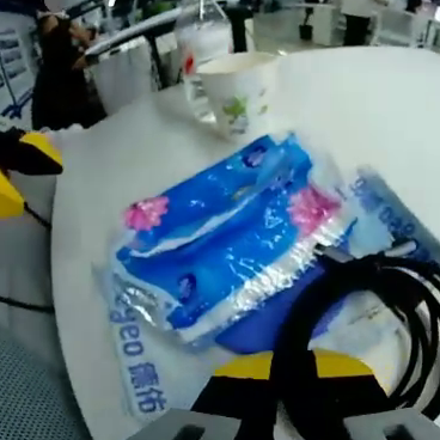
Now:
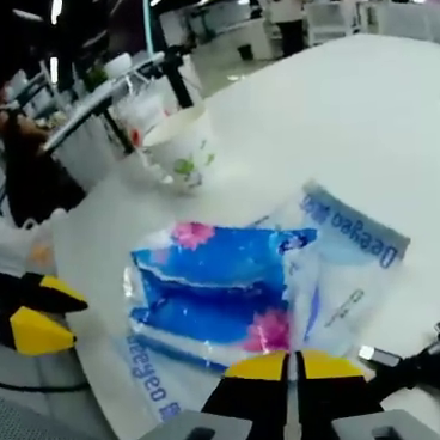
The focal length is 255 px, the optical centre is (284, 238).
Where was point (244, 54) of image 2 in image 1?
[303, 33]
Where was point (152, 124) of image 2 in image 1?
[211, 56]
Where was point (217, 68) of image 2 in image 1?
[272, 38]
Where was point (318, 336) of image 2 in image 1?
[338, 332]
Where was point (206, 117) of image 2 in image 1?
[274, 66]
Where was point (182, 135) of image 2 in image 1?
[244, 74]
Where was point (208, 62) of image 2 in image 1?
[266, 31]
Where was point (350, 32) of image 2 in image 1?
[415, 46]
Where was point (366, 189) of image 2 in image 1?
[415, 195]
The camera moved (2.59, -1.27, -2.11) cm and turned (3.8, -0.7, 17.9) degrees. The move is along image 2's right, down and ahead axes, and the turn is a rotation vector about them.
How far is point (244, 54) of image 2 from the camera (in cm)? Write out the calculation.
Match in image 1: (303, 33)
Lens distortion: too large to triangulate
Estimated depth ≈ 334.1 cm
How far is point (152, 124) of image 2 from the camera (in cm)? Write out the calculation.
Match in image 1: (211, 56)
Lens distortion: too large to triangulate
Estimated depth ≈ 23.8 cm
